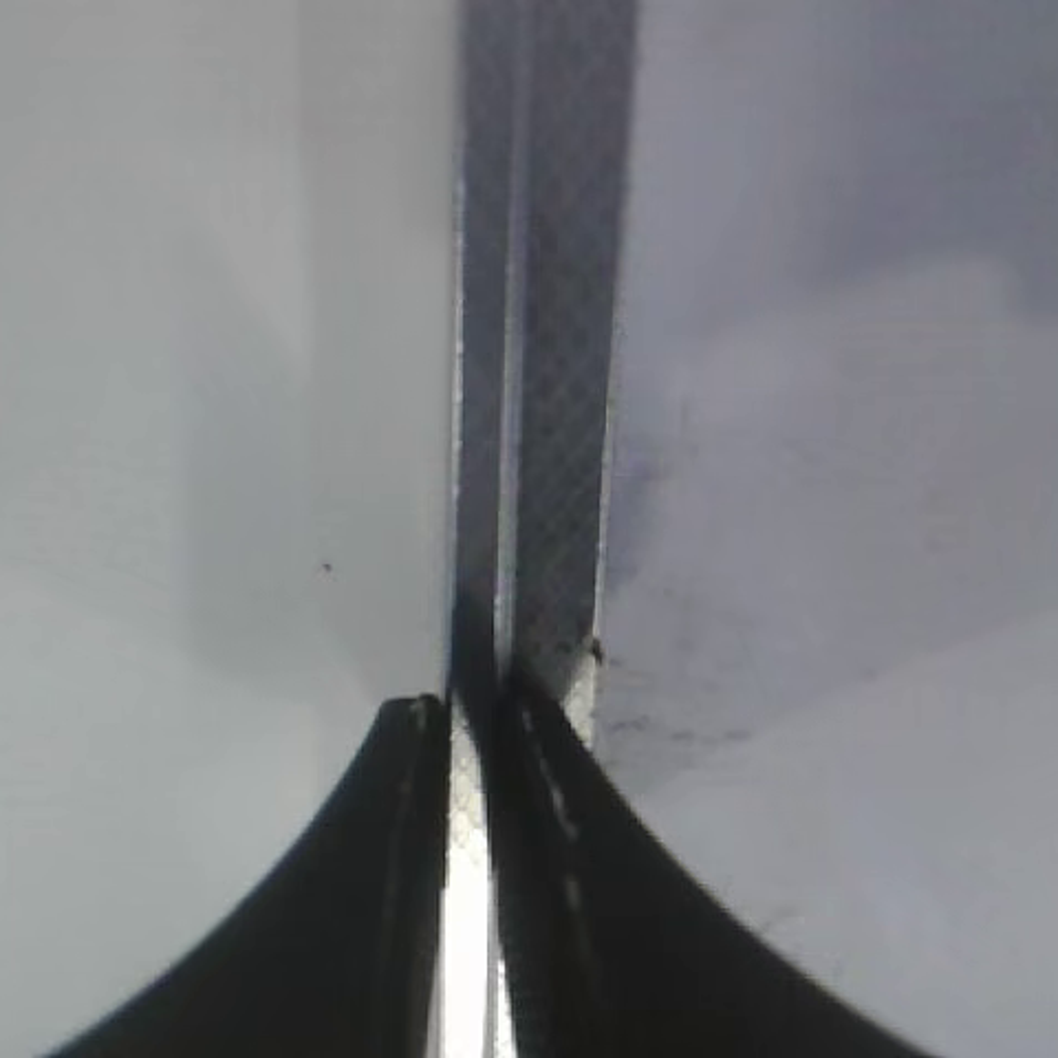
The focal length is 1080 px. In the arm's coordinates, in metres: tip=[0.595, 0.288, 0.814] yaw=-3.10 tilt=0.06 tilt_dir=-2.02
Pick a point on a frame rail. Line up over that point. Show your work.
Frame rail: at (552, 331)
Where the gripper would land: (469, 714)
Offset right in the picture ≈ 0.008 m
Offset up in the picture ≈ 0.051 m
Picture right, in the arm's axes = (cos(yaw), sin(yaw)) = (cos(-3.10), sin(-3.10)) = (-0.999, -0.042)
Picture up, in the arm's axes = (-sin(yaw), cos(yaw)) = (0.042, -0.999)
Move = offset right × picture right + offset up × picture up = 0.008 × (-0.999, -0.042) + 0.051 × (0.042, -0.999) = (-0.006, -0.051) m
New position = tip + move = (0.595, 0.288) + (-0.006, -0.051) = (0.589, 0.237) m
Distance to move = √((-0.006)² + (-0.051)²) = 0.051 m
Lined up before moving (within 0.02 m)? 0.051 ≥ 0.02, so no
